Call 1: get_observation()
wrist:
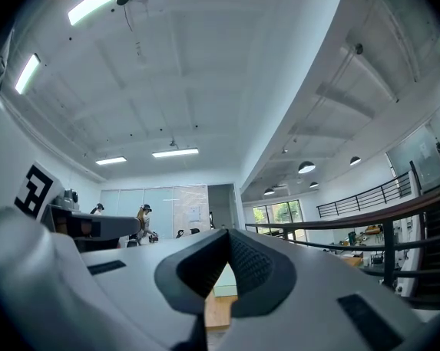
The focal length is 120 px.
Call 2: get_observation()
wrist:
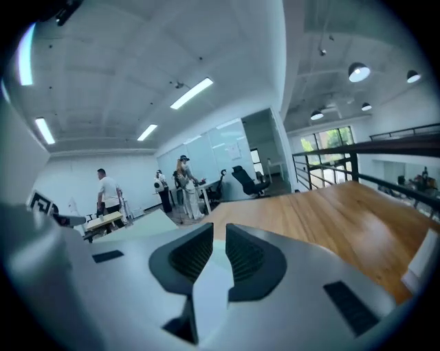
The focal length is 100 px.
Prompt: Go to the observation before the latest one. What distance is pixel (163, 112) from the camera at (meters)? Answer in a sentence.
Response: The range from the camera to pixel (163, 112) is 2.60 metres.

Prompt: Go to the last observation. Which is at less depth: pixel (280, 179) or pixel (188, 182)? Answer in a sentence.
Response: Between pixel (280, 179) and pixel (188, 182), the lens is nearest to pixel (188, 182).

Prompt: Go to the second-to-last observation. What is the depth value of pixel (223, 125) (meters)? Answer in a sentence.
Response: Pixel (223, 125) has a depth from the camera of 3.23 metres.

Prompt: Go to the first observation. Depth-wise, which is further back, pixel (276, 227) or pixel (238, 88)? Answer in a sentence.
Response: Of pixel (276, 227) and pixel (238, 88), the one with the larger depth is pixel (238, 88).

